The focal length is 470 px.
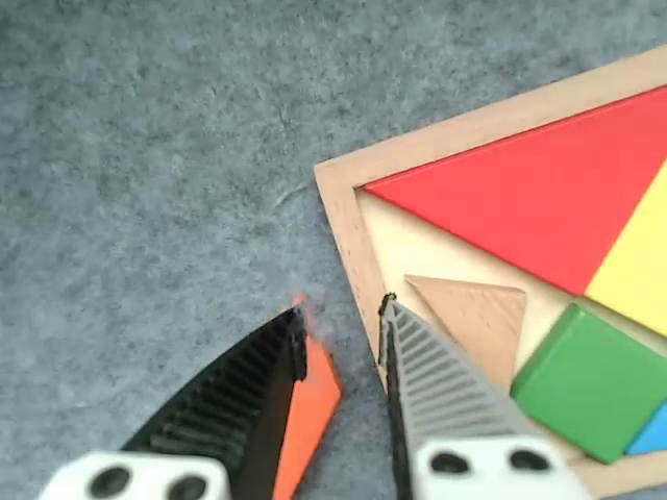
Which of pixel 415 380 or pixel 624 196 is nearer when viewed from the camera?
pixel 415 380

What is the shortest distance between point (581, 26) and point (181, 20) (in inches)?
4.51

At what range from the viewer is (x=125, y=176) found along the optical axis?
0.486 ft

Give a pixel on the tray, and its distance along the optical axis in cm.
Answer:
(341, 233), 13.6 cm

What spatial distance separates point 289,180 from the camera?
5.65 inches

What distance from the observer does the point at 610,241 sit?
128mm

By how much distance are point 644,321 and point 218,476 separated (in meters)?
0.120

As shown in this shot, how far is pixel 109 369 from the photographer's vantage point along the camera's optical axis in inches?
6.18

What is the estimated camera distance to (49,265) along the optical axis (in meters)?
0.154

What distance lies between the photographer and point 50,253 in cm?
15.3

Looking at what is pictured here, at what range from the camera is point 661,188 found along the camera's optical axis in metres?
0.126

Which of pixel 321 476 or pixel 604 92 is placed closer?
pixel 604 92

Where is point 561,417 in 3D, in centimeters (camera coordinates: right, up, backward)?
(6.6, -4.8, -13.6)

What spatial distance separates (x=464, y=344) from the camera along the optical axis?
0.452ft

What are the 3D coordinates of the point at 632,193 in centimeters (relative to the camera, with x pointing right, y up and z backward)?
(8.0, 1.5, -12.6)

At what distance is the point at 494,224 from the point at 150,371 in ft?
0.386

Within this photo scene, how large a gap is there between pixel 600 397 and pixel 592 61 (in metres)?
0.094

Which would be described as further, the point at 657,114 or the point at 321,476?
the point at 321,476
